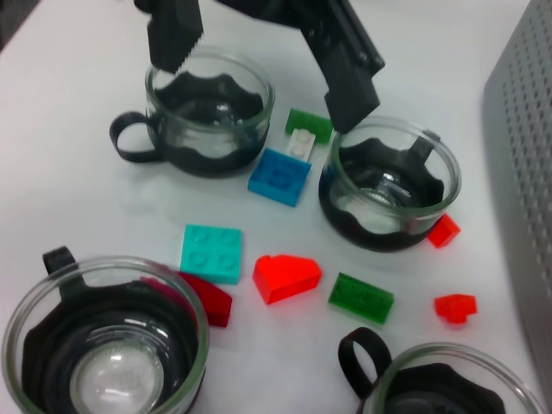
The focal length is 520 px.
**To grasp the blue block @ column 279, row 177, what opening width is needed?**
~1.2 in

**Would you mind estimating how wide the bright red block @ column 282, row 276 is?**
~0.9 in

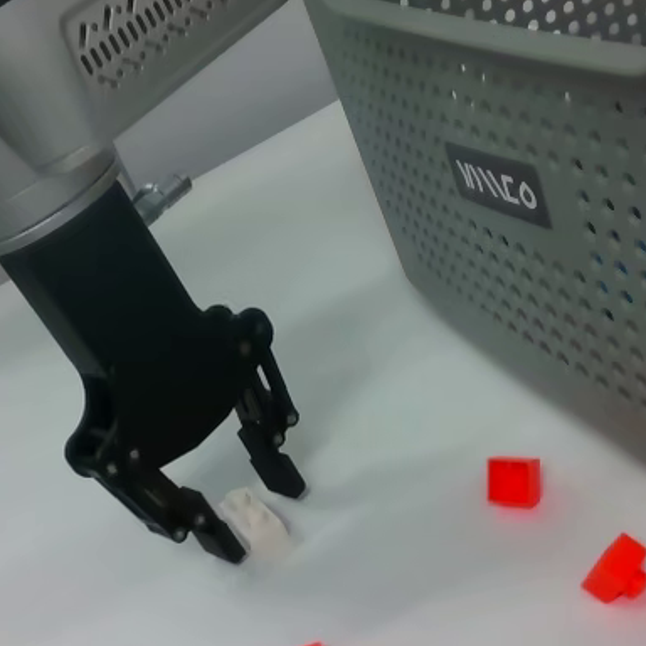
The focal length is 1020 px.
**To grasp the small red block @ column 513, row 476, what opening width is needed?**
~0.7 in

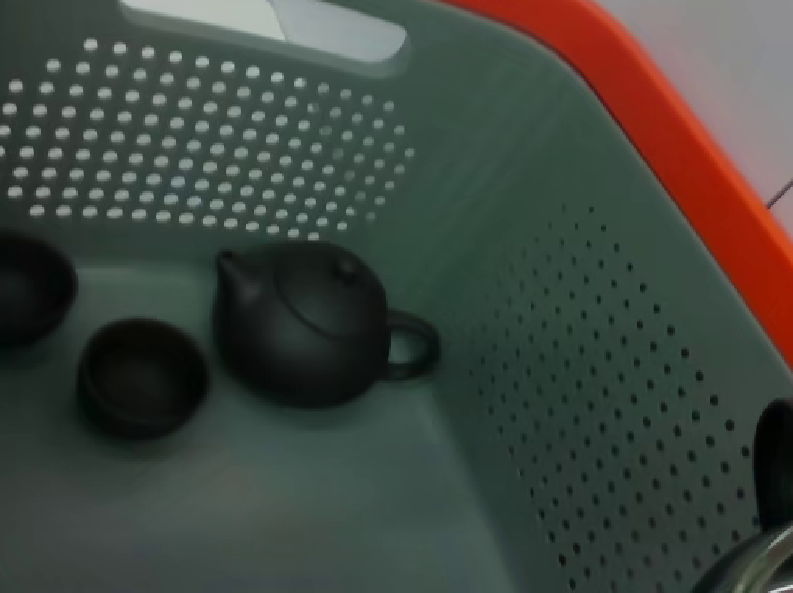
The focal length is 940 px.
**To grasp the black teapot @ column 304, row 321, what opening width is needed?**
~3.1 in

